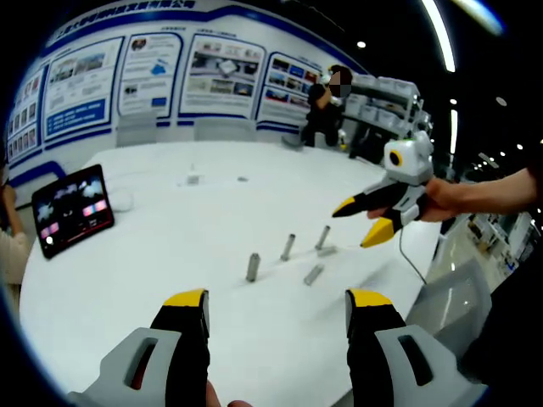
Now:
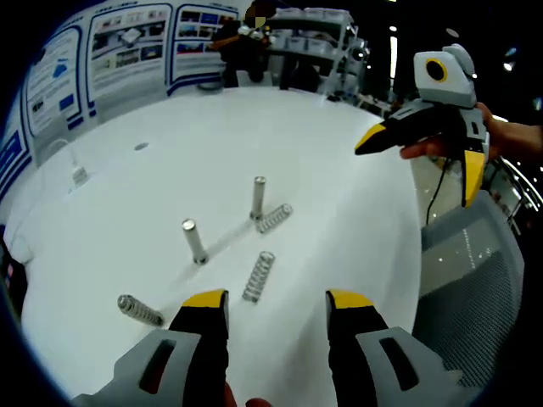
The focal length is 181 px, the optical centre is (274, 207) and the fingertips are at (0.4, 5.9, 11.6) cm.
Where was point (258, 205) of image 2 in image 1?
[321, 241]
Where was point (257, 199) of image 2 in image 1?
[322, 238]
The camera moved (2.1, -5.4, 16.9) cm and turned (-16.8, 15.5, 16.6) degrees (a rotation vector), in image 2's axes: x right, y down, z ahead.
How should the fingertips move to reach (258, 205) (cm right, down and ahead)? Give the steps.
Match in image 1: (321, 241)
Lens distortion: small
Corrected for the turn = (321, 241) rotated by (16.8, -15.5, -16.6) degrees = (271, 180)
Parallax in y = 180 - 205 = -25 px
Pixels from centre = 180 - 207 = -27 px
Depth = (focal length * move down - pixels from centre * move ahead) / parallax = (181 * (-5.4) - (-27) * 16.9) / (-25) = (-977.4 - (-456.3)) / (-25) = -521.1 / (-25) = 20.8 cm
Right of the camera = (x - centre x) * depth / focal length = (258 - 274) * 20.8 / 181 = -1.8 cm
Down from the camera = (y - centre y) * depth / focal length = (205 - 207) * 20.8 / 181 = -0.2 cm
Offset = (right, down, depth) - fingertips = (-1.8, -0.2, 20.8) - (0.4, 5.9, 11.6) = (-2.2, -6.1, 9.2) cm
Between the fingers? no
